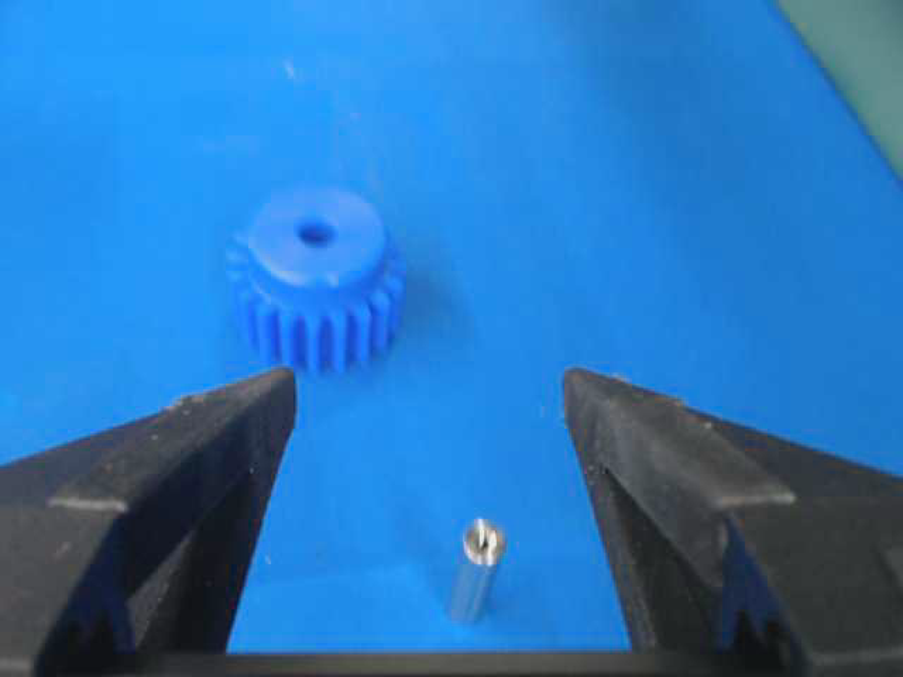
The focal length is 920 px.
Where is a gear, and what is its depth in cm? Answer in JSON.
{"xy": [315, 267], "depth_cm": 30.5}
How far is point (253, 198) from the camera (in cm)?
38.0
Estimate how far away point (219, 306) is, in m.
0.34
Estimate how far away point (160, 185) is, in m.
0.38
